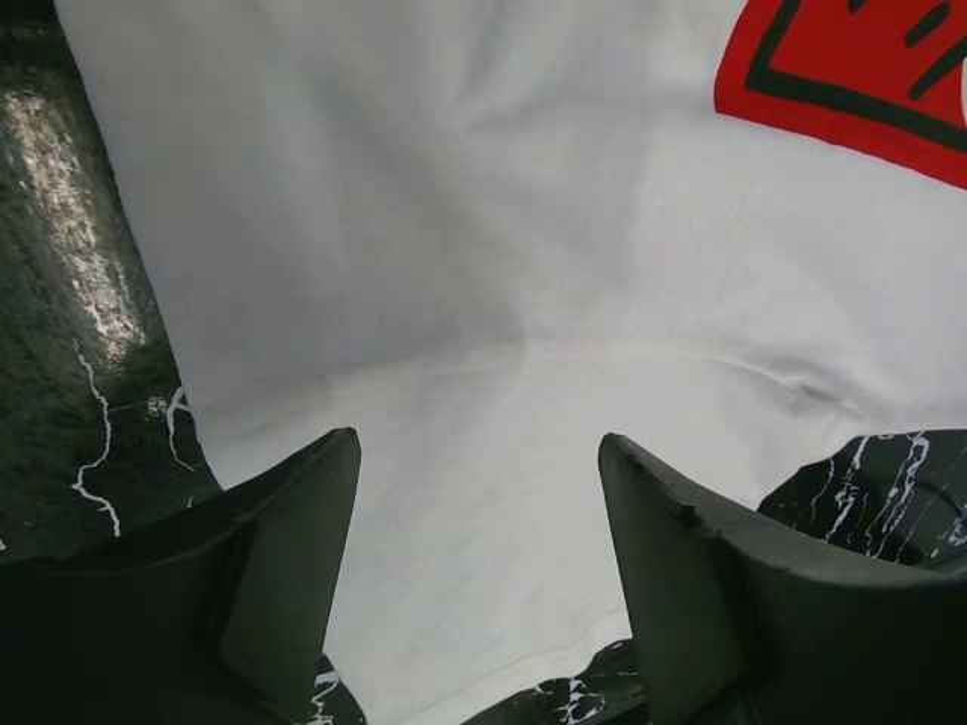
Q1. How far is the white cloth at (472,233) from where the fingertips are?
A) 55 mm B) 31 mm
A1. A

